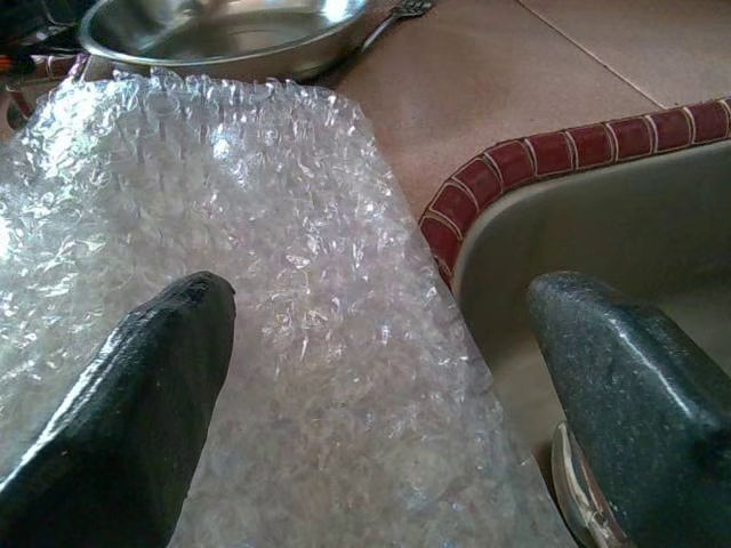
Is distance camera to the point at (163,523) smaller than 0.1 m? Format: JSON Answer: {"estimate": true}
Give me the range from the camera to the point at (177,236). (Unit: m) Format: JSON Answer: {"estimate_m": 0.13}
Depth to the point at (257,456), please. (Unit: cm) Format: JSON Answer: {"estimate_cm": 9}
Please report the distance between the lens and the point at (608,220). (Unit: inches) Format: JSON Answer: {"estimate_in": 9}
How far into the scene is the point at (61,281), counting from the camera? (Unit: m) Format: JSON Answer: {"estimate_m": 0.12}
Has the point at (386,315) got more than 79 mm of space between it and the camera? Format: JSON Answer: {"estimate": true}
